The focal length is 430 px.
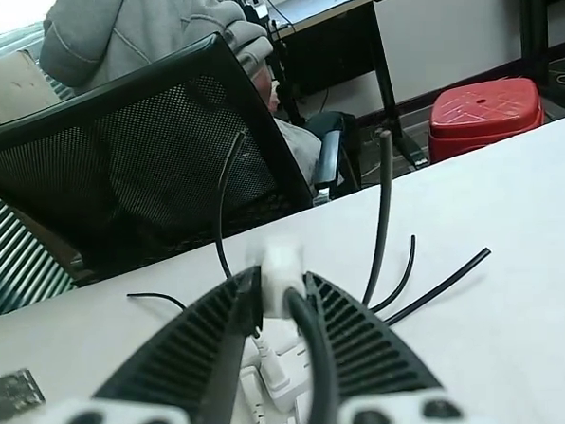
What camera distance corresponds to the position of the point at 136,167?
57.5 centimetres

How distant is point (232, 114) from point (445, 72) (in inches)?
52.81

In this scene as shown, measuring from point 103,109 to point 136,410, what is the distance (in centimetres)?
48.9

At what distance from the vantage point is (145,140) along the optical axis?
543 millimetres

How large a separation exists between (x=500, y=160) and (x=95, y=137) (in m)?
0.453

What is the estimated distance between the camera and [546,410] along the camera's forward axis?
0.229m

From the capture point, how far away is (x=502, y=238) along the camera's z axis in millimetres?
332

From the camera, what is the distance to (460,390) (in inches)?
10.01

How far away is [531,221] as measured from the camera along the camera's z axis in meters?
0.336

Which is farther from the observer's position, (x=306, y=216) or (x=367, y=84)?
(x=367, y=84)

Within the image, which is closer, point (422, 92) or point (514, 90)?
point (514, 90)

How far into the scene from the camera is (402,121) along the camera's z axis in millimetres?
1703

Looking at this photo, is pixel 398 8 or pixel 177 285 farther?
pixel 398 8

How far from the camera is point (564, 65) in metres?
1.564

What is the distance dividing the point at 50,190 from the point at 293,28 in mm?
889

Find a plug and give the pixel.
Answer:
(281, 264)

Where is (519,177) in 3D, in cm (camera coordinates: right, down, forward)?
(20.8, -3.0, 37.8)

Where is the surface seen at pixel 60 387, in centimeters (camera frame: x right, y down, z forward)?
(-19.9, 15.7, 38.7)
